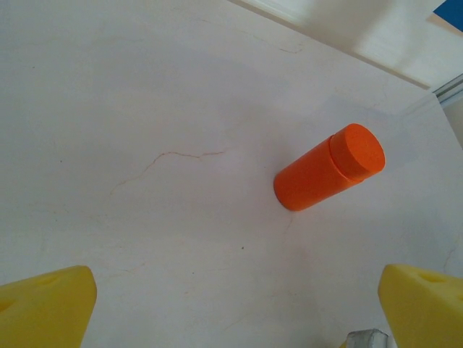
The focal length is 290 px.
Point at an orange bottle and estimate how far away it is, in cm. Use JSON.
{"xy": [349, 156], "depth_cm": 24.2}
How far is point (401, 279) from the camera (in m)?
0.083
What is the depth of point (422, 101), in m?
0.658
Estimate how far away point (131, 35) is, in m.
0.322
